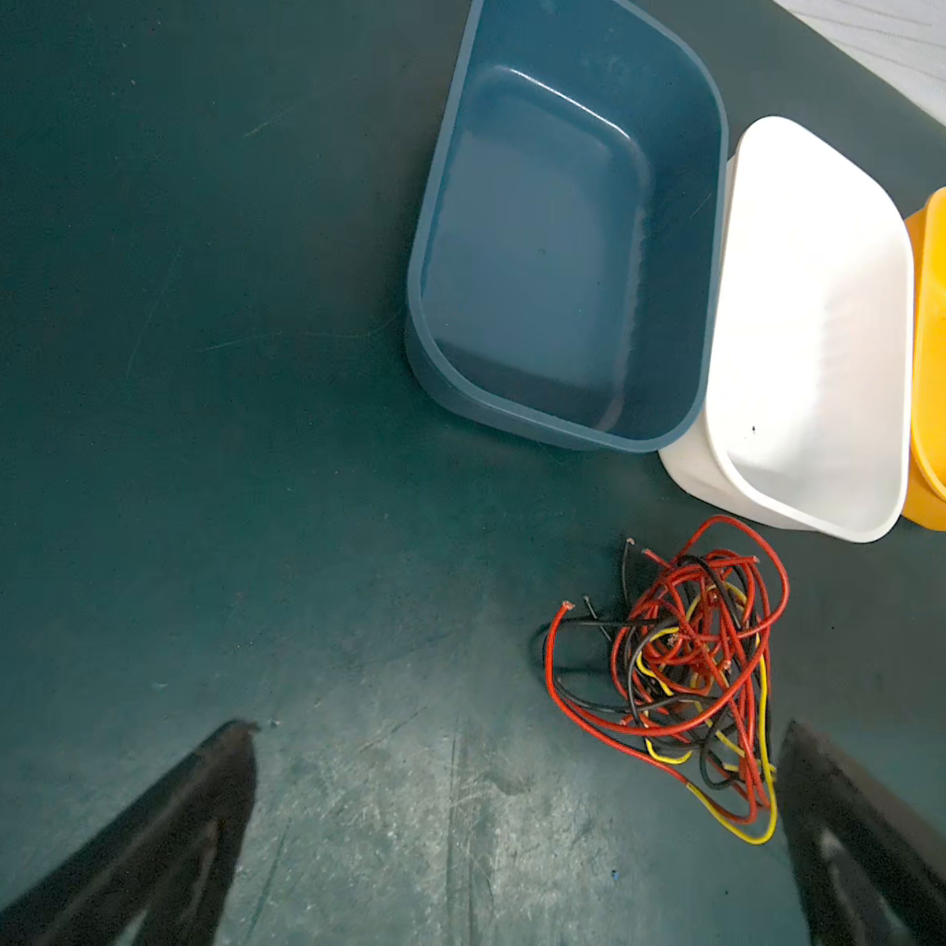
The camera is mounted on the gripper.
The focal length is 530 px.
Input: When the blue bin at (566, 254) is moved to the white bin at (792, 451), does it go right or left in the photo?
Output: right
Input: Relative to the white bin at (792, 451), is the blue bin at (566, 254) up or down in the image?
Output: up
